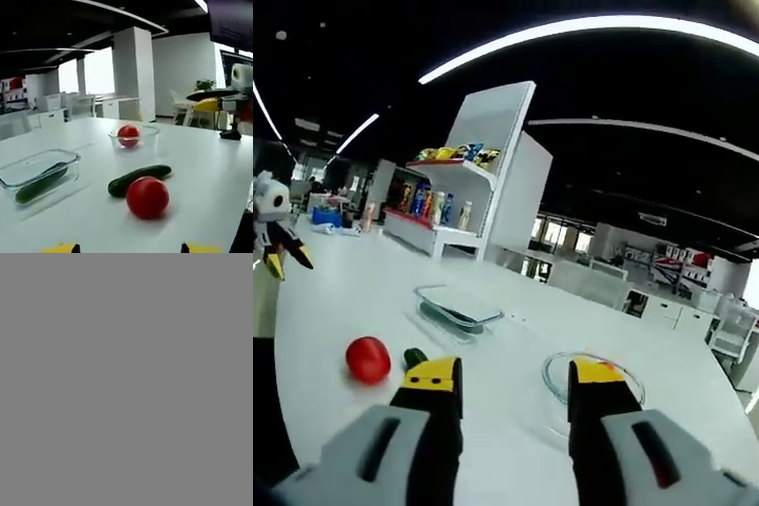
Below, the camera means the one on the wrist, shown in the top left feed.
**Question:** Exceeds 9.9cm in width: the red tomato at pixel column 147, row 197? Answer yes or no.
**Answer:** no

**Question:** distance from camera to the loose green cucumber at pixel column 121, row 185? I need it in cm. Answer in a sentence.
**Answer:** I'd say 35.9cm.

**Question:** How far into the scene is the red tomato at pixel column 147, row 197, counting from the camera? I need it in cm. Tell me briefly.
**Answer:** About 28.0cm.

